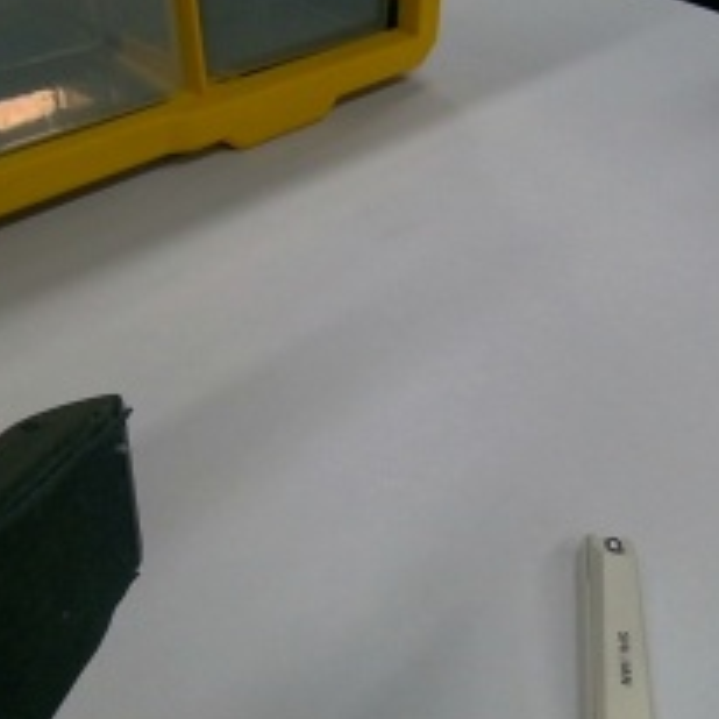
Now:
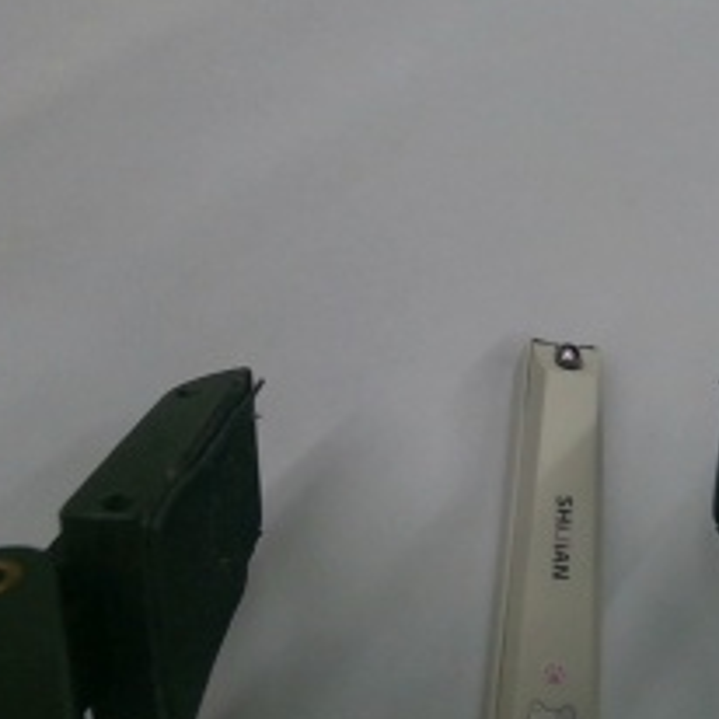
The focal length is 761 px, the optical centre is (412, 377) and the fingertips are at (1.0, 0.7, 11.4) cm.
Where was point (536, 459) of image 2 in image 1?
[599, 616]
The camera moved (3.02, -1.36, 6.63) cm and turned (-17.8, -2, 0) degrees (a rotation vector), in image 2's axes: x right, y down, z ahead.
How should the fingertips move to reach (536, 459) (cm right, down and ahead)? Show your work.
Match in image 1: (599, 616)
Lens distortion: small
Corrected for the turn = (599, 616) rotated by (17.8, 2, 0) degrees = (618, 373)
Parallax in y = 373 − 459 = -86 px
Pixels from centre = 373 − 377 = -4 px
Depth = (focal length × move down − pixels from centre × move ahead) ÷ parallax = (761 × (-1.36) − (-4) × 6.63) ÷ (-86) = (-1034.96 − (-26.52)) ÷ (-86) = -1008.44 ÷ (-86) = 11.7 cm
Right of the camera = (x − centre x) × depth ÷ focal length = (536 − 412) × 11.7 ÷ 761 = 1.9 cm
Down from the camera = (y − centre y) × depth ÷ focal length = (459 − 377) × 11.7 ÷ 761 = 1.3 cm
Offset = (right, down, depth) − fingertips = (1.9, 1.3, 11.7) − (1.0, 0.7, 11.4) = (0.9, 0.6, 0.3) cm
Between the fingers? yes
